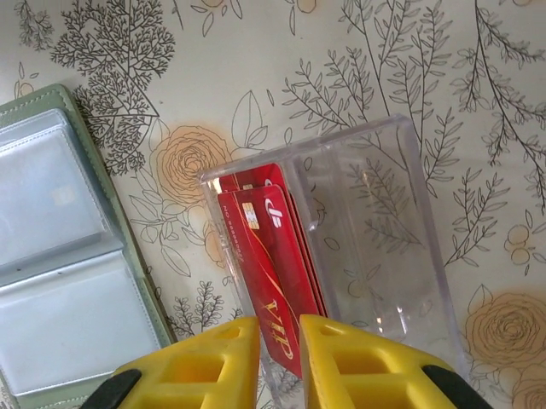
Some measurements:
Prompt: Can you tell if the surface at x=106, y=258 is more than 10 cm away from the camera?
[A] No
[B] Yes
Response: [B]

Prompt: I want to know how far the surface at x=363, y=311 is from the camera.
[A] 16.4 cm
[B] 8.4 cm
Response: [A]

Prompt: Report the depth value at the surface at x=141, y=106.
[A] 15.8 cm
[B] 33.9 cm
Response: [A]

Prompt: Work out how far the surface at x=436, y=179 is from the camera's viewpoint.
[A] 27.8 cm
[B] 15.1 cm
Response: [B]

